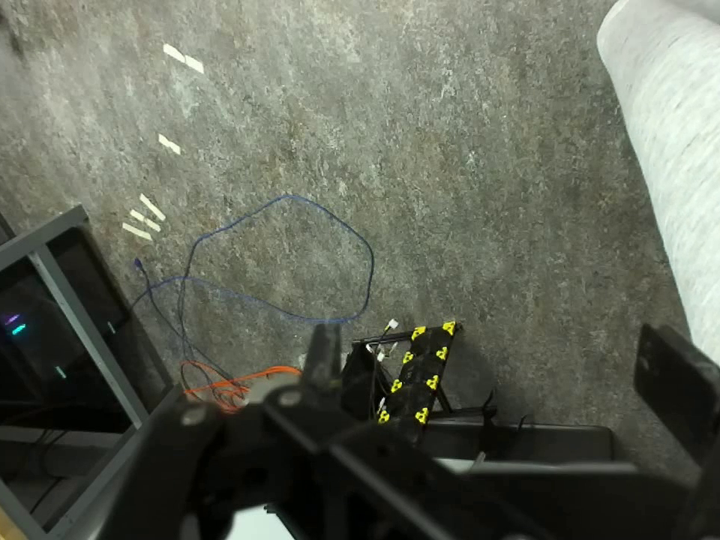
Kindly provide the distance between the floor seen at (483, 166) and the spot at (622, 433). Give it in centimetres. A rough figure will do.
96 cm.
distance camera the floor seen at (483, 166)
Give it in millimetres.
1395 mm.
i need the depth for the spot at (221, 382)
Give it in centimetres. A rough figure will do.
226 cm.
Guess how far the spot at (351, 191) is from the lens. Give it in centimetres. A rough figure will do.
158 cm.
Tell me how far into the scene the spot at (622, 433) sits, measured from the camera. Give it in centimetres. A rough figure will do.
168 cm.
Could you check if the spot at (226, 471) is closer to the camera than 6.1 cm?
No.
